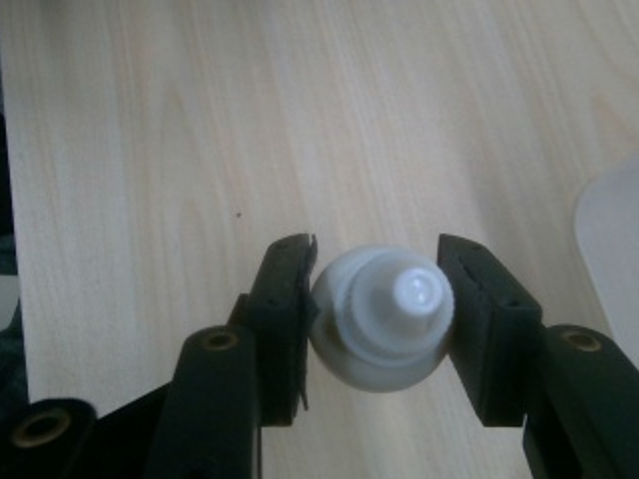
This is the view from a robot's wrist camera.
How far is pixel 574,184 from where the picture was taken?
Pixel 574,184 sits about 0.176 m away.
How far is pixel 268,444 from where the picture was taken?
Pixel 268,444 sits about 0.151 m away.
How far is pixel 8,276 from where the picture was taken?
Pixel 8,276 sits about 0.247 m away.
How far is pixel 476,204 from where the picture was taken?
Pixel 476,204 sits about 0.173 m away.
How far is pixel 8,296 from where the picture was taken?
Pixel 8,296 sits about 0.242 m away.
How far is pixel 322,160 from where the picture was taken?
Pixel 322,160 sits about 0.176 m away.
